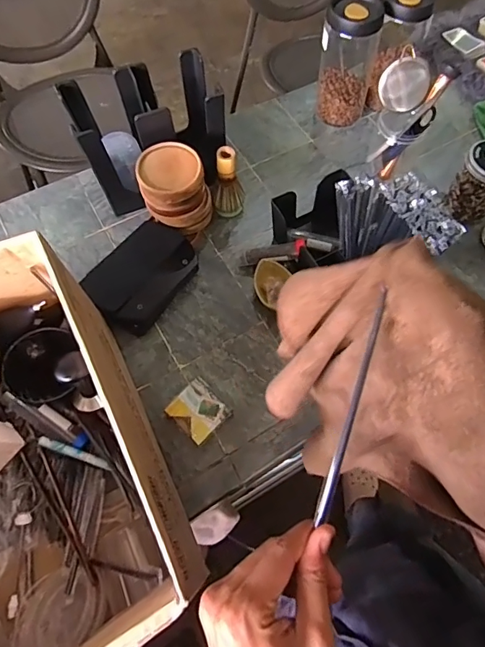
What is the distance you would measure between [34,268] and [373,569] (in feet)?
1.756

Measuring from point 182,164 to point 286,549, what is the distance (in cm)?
55.0

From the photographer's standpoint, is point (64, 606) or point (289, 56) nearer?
point (64, 606)

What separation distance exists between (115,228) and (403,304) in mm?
648

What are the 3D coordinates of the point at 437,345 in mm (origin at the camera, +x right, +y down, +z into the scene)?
(134, 14, 296)

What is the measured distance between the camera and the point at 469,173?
2.351 feet

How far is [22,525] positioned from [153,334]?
29.5 centimetres

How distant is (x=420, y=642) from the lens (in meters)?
0.377

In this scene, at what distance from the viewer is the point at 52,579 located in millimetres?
561

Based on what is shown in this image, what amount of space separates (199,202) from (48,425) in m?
0.388

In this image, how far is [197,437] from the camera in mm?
646

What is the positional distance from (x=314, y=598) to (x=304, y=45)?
55.81 inches

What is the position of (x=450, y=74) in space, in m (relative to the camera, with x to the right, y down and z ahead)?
(0.352, -0.424, 0.683)

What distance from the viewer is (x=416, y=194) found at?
1.844ft

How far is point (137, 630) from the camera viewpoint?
0.381 m

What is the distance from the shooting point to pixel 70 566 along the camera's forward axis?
0.563 m

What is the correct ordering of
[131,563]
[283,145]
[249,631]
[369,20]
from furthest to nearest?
1. [283,145]
2. [369,20]
3. [131,563]
4. [249,631]

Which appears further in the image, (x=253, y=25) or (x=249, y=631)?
(x=253, y=25)

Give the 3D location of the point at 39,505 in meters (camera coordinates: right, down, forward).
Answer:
(-0.249, 0.222, 0.613)

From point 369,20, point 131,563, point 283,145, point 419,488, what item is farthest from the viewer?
point 283,145

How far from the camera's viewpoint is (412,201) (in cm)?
55.8

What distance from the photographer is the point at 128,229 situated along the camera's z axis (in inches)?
32.48

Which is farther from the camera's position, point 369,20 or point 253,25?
point 253,25
